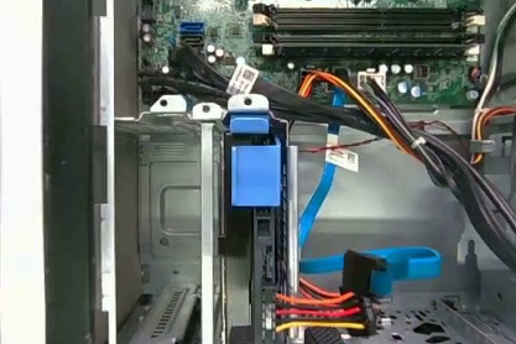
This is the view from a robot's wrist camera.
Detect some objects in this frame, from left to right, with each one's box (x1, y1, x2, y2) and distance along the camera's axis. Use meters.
silver metal bracket: [151, 95, 188, 114], 0.210 m
silver metal bracket: [192, 103, 225, 121], 0.211 m
silver metal bracket: [228, 94, 270, 113], 0.216 m
silver metal bracket: [470, 140, 496, 153], 0.333 m

